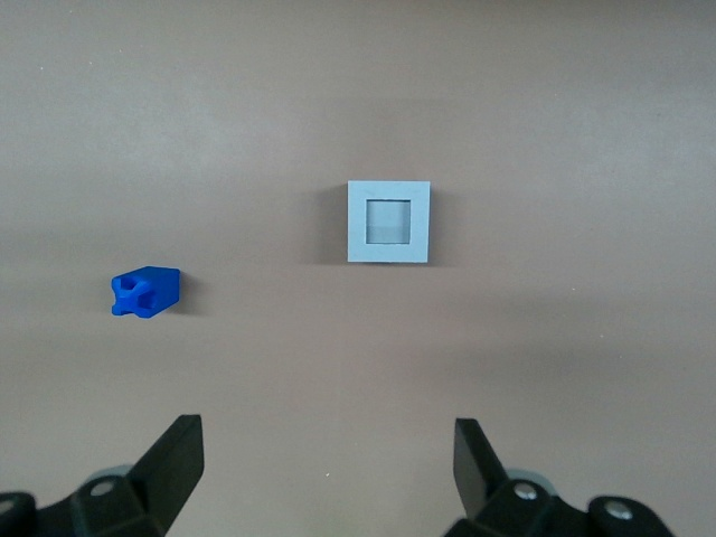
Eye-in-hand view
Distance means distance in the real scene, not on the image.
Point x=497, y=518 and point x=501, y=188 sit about 20 inches from each other.
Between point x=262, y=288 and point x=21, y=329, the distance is 13 inches.
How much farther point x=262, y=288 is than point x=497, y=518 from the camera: 19 inches.
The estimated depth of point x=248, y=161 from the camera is 21 inches.
